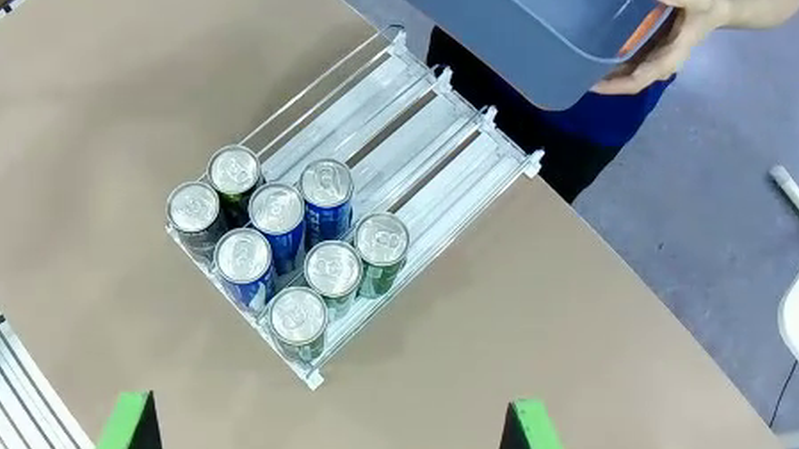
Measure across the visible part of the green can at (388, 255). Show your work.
Physical size ≈ 4.2 cm
Edges: (360, 255), (406, 255)
Apparent size = 406 - 360 = 46 px
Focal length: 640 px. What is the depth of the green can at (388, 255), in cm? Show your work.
Distance from the camera = focal length · physical size / apparent size = 640 · 4.2 / 46 = 58.4 cm
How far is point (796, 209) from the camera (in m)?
1.713
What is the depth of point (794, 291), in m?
0.705
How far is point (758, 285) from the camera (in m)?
1.638
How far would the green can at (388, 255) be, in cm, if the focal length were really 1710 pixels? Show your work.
Distance from the camera = focal length · physical size / apparent size = 1710 · 4.2 / 46 = 156.1 cm
